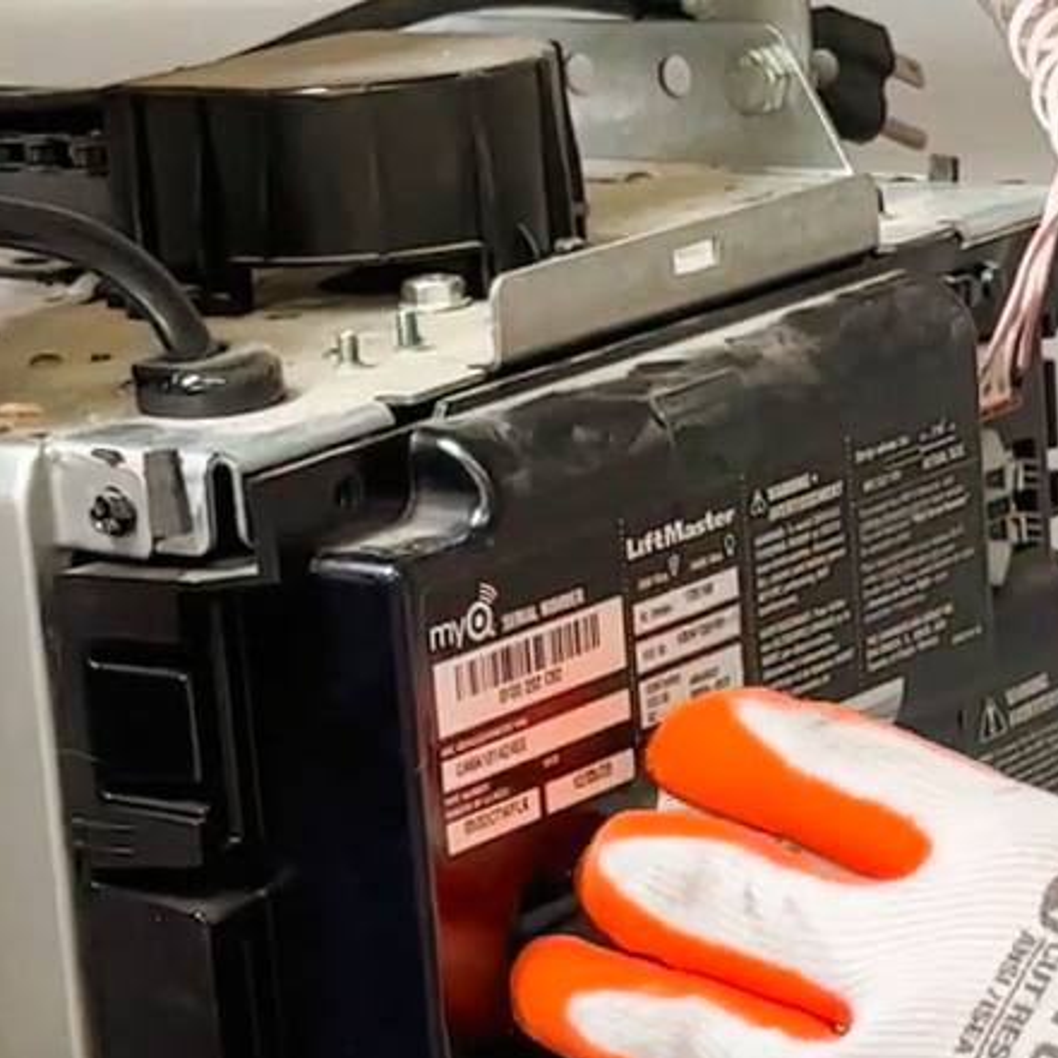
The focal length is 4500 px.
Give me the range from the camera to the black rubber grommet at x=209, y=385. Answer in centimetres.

93.7 centimetres

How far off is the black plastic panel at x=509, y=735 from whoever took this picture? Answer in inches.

36.8 inches

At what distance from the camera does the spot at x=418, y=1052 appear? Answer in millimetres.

932 millimetres

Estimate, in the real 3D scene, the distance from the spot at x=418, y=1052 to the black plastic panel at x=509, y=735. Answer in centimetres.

6.9 centimetres

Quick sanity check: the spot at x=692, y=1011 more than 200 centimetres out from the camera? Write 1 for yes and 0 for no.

0

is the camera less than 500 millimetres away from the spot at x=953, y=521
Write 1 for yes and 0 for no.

0

